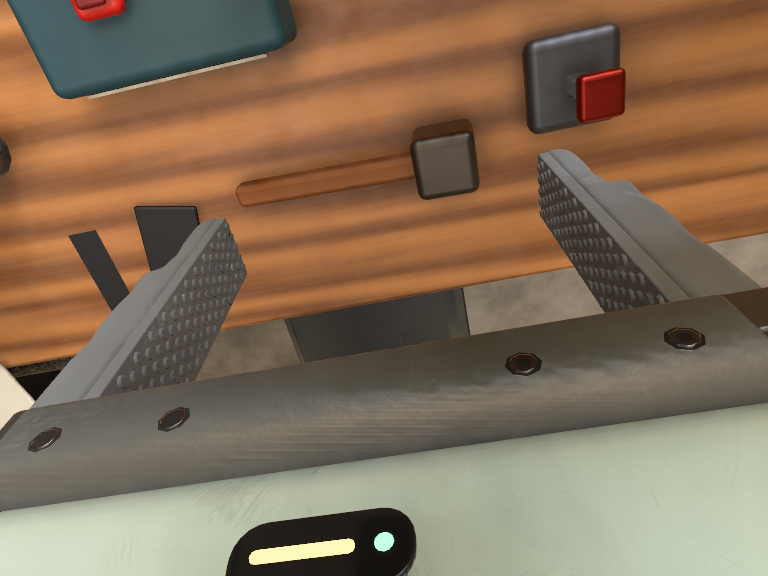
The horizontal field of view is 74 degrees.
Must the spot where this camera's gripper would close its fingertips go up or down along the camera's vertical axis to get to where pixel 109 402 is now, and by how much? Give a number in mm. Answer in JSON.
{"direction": "down", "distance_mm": 44}

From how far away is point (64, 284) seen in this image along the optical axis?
71.2cm

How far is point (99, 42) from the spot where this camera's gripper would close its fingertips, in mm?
442

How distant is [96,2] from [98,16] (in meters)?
0.02

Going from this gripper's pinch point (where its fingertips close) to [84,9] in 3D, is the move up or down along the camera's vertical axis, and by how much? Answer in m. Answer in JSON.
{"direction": "up", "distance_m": 0.215}

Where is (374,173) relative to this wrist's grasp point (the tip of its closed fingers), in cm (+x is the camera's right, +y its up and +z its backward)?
(-1.1, 10.5, -39.8)

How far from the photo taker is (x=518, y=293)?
5.097 feet

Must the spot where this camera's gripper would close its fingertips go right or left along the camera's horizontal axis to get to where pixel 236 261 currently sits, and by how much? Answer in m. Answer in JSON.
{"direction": "left", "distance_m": 0.054}

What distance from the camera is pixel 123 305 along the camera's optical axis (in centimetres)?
13.6

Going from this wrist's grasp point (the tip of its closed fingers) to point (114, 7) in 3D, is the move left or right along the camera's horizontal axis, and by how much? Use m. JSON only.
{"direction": "left", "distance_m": 0.235}

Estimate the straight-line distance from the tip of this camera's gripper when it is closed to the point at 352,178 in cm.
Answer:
41.8

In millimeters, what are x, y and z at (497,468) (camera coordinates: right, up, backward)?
(12, -19, -54)

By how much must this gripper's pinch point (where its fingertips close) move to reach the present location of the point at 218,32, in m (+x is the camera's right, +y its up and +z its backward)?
(-0.152, 0.210, -0.285)

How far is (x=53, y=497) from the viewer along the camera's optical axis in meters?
0.07

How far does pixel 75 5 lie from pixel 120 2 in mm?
39

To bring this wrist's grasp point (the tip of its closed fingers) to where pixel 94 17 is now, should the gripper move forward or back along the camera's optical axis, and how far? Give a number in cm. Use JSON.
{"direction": "forward", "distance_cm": 26.6}

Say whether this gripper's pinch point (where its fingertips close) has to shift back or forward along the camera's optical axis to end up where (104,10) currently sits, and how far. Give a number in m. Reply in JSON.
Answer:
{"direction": "forward", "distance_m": 0.261}

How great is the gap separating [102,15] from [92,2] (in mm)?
15

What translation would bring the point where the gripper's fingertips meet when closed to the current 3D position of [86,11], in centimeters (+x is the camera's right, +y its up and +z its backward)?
(-26.0, 21.6, -26.1)

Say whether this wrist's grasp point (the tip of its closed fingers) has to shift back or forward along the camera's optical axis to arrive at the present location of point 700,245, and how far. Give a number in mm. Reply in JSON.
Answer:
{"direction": "back", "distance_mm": 81}
